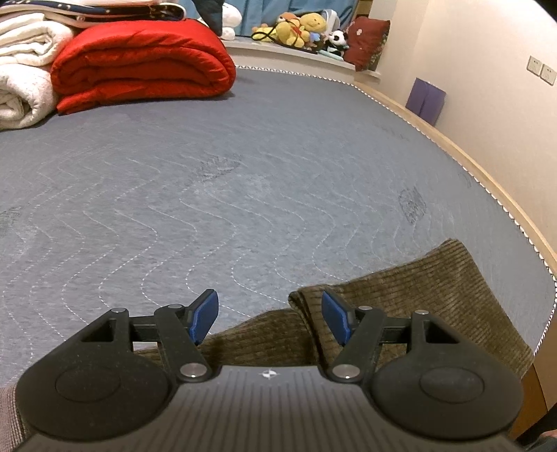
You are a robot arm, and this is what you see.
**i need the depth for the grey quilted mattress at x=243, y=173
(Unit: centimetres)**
Approx. 46.3 centimetres.

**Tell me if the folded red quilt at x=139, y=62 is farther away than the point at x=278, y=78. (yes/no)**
No.

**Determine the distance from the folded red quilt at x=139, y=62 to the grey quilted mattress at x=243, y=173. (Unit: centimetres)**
Approx. 49.8 centimetres.

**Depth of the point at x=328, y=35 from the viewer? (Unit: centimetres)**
Approx. 128.0 centimetres.

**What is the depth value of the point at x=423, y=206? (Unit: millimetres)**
Approx. 526 millimetres.

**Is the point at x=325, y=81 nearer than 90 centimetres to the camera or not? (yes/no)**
No.

